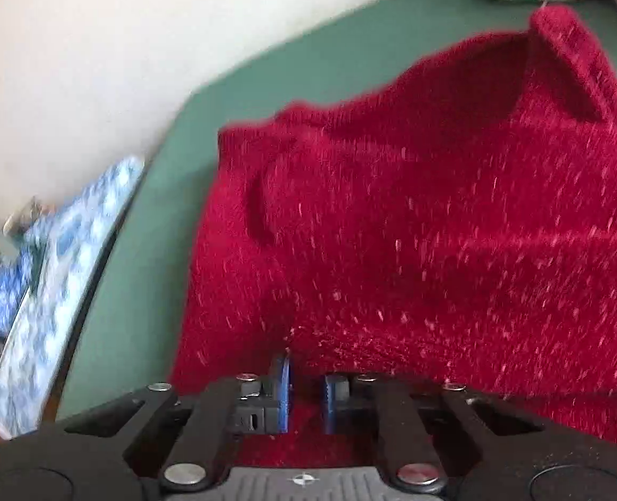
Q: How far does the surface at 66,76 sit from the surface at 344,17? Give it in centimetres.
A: 38.4cm
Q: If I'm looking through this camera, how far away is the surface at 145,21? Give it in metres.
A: 0.372m
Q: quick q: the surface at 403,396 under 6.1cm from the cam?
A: no
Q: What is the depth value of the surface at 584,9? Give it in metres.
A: 0.193m
